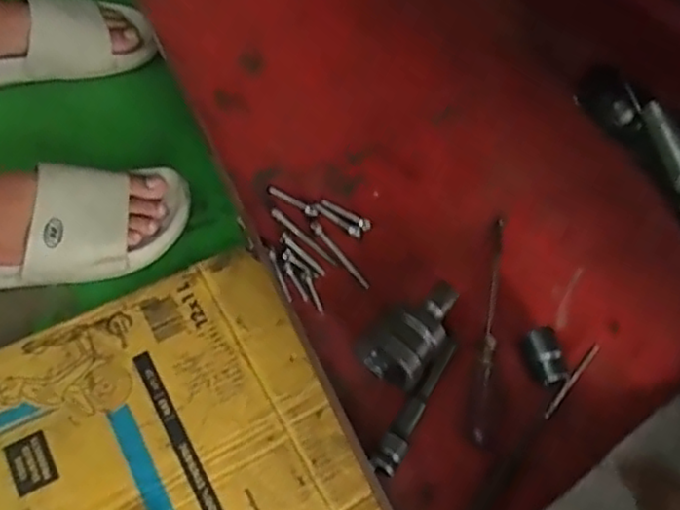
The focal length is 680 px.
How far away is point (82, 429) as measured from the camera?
1.948 ft

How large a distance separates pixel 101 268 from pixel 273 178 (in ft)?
0.690

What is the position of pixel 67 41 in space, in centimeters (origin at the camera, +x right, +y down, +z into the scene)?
(-31.8, -24.9, 79.3)

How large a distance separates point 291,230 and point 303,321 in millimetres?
80

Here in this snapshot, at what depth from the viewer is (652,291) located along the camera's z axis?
54.4 centimetres

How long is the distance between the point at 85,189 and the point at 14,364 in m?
0.174

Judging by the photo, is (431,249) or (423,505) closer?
(423,505)

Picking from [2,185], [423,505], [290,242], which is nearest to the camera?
[423,505]

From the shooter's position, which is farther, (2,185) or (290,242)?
(2,185)

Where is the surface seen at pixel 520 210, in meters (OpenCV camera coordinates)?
(0.158, -0.039, 0.595)

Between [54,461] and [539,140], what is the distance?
1.679 feet

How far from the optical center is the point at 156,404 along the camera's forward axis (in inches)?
24.02

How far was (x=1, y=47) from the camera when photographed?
2.671ft

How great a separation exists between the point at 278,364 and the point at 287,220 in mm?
154

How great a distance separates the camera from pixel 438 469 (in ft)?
1.566

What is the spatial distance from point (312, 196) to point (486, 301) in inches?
6.71

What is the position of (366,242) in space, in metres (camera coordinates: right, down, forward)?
(0.022, -0.010, 0.560)

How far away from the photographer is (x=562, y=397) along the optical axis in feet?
1.635

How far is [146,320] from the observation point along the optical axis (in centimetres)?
65.0

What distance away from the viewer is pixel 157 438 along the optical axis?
23.46 inches

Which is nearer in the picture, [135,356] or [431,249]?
[431,249]

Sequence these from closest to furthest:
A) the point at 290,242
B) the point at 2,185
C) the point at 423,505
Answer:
1. the point at 423,505
2. the point at 290,242
3. the point at 2,185

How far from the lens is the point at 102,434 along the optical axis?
0.594m
